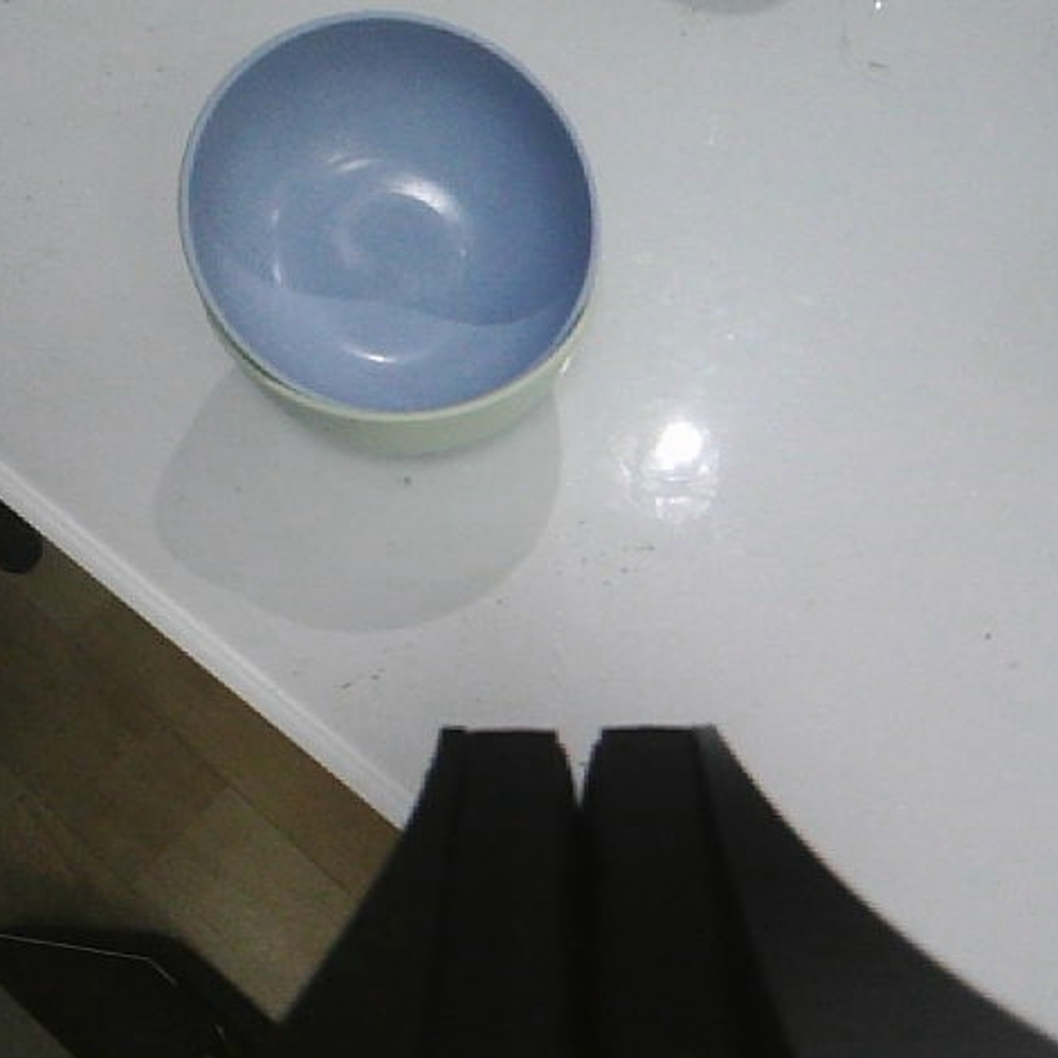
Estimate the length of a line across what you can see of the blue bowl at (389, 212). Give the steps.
Actual size: about 13.5 cm
Opposite edges: (195, 126), (577, 316)
Size in the image = sqrt((577 - 195)^2 + (316 - 126)^2) = 427 px
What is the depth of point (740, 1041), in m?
0.076
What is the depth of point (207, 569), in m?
0.381
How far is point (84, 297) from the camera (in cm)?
43.1
